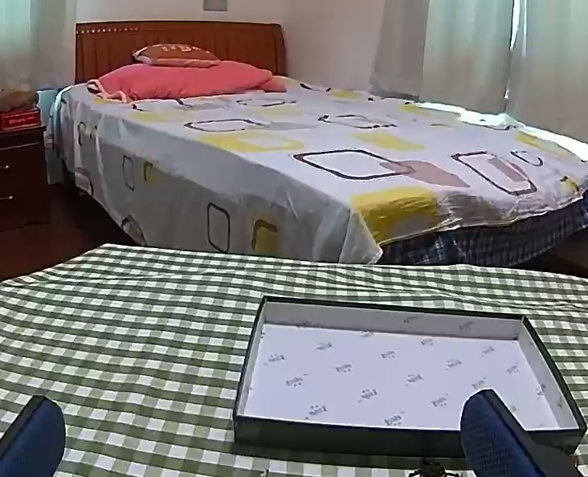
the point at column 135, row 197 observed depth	1.55 m.
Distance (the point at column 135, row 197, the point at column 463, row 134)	1.15 m.
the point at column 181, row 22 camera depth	2.62 m.
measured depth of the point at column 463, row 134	1.68 m.
